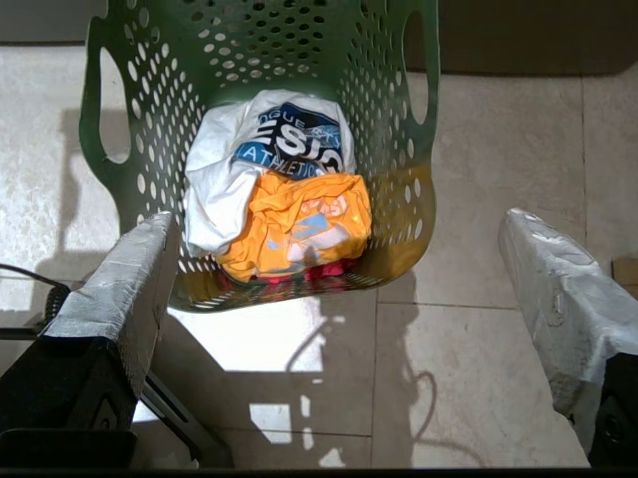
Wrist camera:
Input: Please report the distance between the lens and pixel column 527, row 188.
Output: 69.8 cm
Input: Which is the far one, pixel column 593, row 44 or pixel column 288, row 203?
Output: pixel column 593, row 44
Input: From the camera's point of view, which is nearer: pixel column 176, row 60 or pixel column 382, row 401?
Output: pixel column 176, row 60
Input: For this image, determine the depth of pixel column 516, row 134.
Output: 70.6 cm
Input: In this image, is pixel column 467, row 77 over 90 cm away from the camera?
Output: nope
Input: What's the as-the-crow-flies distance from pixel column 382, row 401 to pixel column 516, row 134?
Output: 47.5 cm
